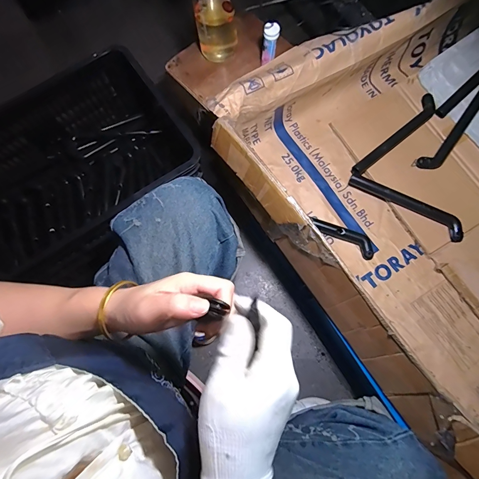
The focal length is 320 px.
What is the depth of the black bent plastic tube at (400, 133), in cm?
68.9
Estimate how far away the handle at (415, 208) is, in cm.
65.3
